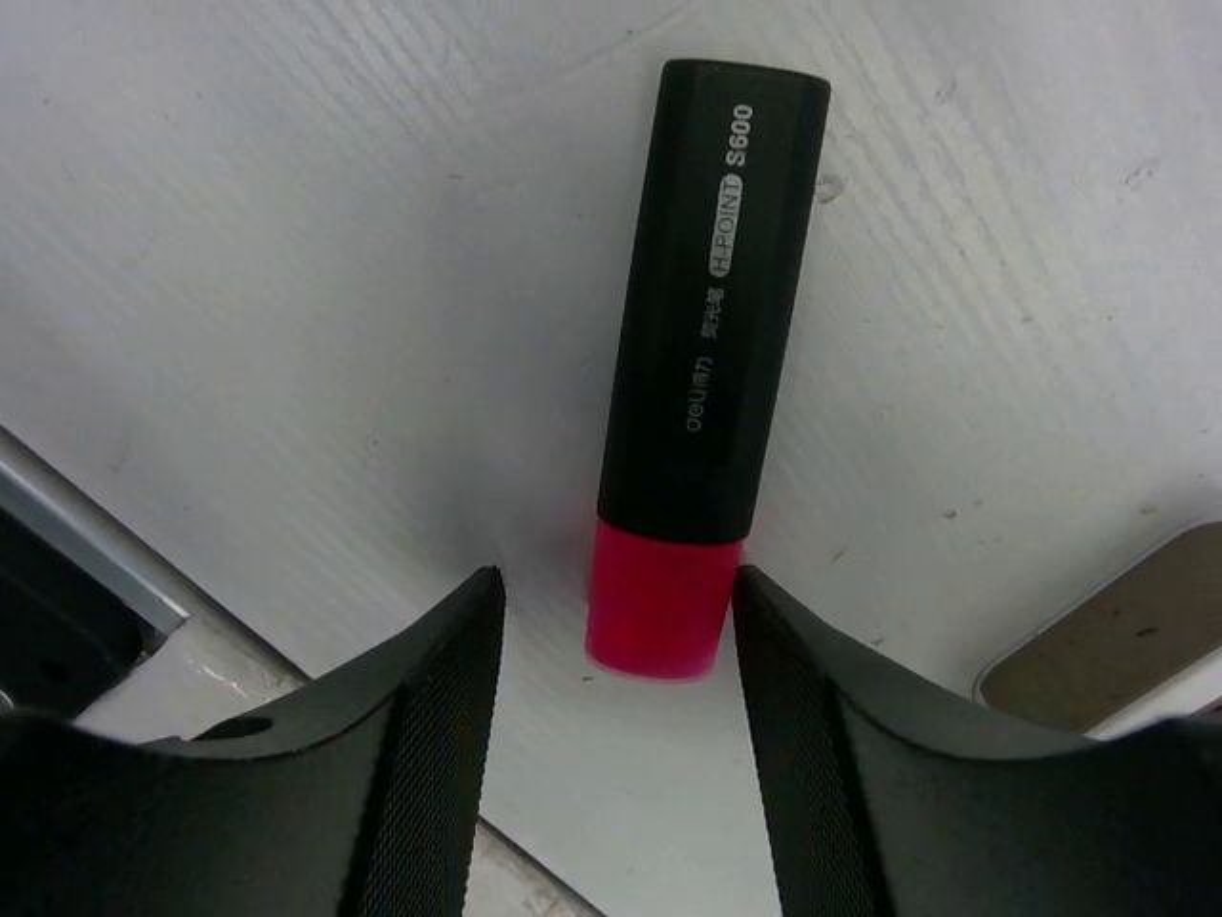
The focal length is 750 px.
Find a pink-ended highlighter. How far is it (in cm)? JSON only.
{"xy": [736, 142], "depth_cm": 10.0}
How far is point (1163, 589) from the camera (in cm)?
13.3
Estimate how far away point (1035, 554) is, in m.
0.14
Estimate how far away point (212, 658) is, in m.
0.16
